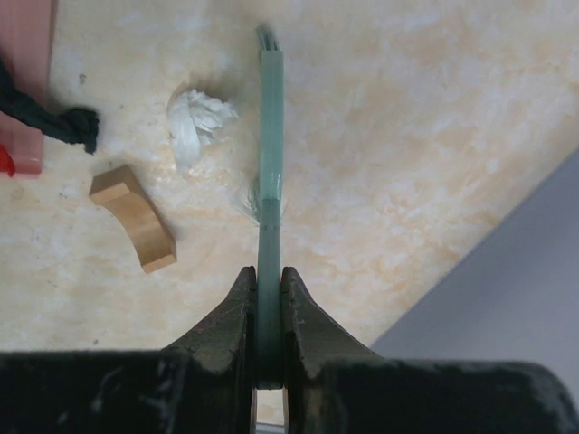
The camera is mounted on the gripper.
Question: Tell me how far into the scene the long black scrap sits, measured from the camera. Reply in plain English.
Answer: It's roughly 23 centimetres from the lens.

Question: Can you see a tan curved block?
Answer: Yes

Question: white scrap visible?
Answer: Yes

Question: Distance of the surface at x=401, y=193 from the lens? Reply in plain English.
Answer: Maybe 34 centimetres.

